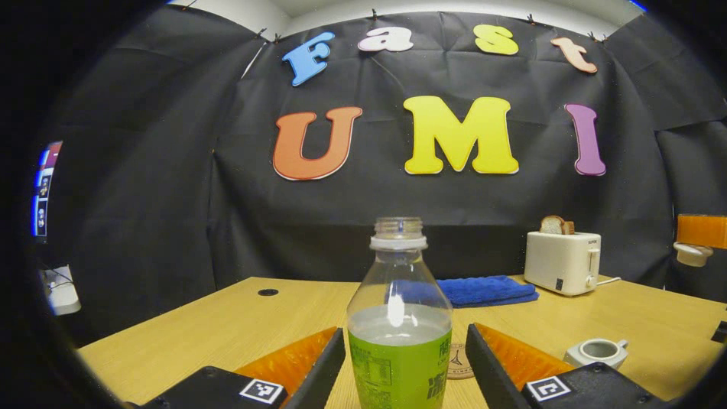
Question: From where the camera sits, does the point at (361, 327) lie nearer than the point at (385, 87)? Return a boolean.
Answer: True

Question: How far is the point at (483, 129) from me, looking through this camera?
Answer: 63.0 centimeters.

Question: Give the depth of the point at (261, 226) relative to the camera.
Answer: 71.9 centimeters.

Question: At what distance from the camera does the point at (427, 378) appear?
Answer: 9.3 centimeters.

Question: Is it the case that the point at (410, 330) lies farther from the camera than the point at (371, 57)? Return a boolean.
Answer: False

